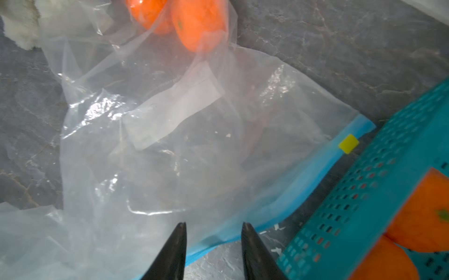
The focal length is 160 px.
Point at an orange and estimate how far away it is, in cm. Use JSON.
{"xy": [198, 16], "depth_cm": 20.1}
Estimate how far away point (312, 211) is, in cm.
17.4
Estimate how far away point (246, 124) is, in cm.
19.1
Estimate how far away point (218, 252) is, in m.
0.174
